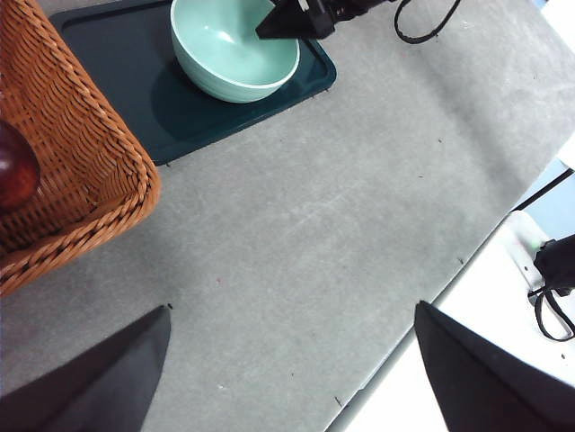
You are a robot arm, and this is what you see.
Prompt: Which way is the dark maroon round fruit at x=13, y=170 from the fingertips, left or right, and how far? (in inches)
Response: Left by 6.7 in.

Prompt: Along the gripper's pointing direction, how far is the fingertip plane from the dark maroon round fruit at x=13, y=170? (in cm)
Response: Approximately 13.7 cm.

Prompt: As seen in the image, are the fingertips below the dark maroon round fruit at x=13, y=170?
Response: Yes.

